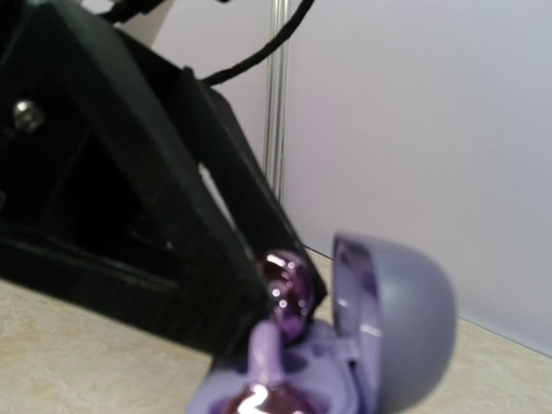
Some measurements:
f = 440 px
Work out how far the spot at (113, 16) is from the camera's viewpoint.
126 mm
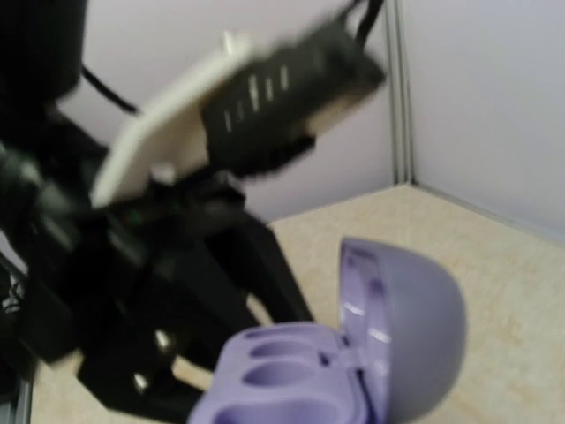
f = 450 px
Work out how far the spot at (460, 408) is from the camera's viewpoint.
357 mm
